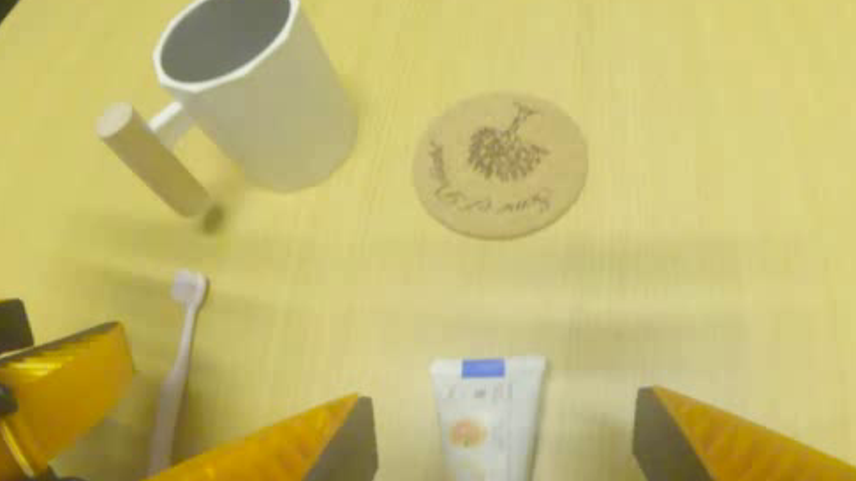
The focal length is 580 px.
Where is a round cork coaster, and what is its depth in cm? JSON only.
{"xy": [502, 145], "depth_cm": 31.7}
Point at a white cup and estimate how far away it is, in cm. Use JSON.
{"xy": [259, 83], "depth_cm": 23.5}
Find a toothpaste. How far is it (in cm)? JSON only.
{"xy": [487, 388], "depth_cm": 23.5}
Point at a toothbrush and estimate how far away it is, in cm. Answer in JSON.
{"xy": [189, 286], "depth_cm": 29.5}
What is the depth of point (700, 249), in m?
0.27
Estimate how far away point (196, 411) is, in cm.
25.8
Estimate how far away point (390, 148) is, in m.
0.33
